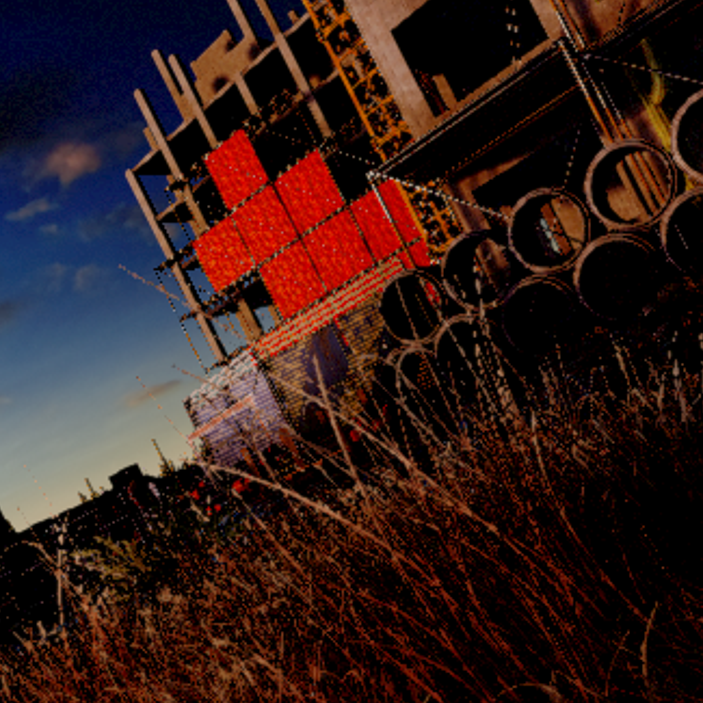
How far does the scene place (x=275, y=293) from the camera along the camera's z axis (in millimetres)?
45987

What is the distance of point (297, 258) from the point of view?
44.6m

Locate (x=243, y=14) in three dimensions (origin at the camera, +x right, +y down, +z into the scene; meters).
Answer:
(-7.30, -23.92, 50.45)

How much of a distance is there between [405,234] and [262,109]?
1243cm

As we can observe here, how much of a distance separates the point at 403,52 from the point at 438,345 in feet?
26.5

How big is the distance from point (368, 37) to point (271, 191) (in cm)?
2964

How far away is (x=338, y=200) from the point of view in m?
42.3

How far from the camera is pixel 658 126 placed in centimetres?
1279

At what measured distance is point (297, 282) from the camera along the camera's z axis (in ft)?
147

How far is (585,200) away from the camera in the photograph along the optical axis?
969 centimetres

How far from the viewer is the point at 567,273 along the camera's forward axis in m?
10.2

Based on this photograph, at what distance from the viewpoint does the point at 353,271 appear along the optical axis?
42.6 metres

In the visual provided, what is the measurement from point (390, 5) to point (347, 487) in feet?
39.9

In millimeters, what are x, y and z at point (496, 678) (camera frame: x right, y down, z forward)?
(207, 457, 949)

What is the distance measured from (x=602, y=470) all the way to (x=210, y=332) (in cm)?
5200

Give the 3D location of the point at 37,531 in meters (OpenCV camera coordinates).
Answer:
(-14.30, 8.34, 34.39)

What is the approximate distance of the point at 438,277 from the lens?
35.7ft

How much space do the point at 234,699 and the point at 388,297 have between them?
1020 cm
